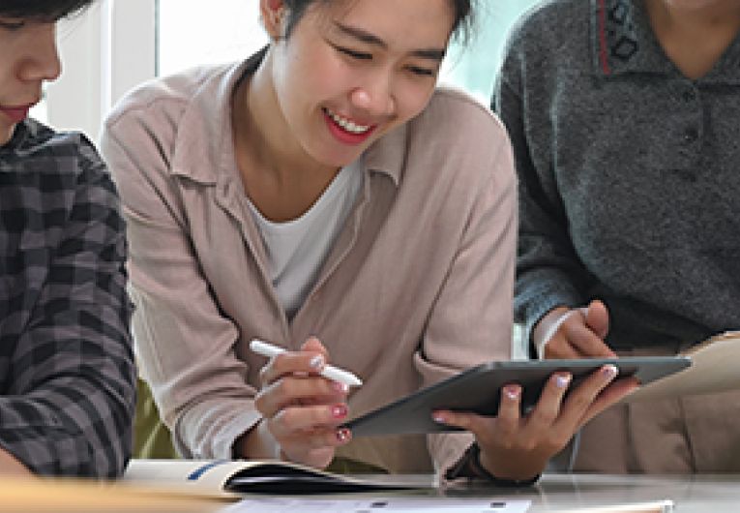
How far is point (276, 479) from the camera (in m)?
1.890
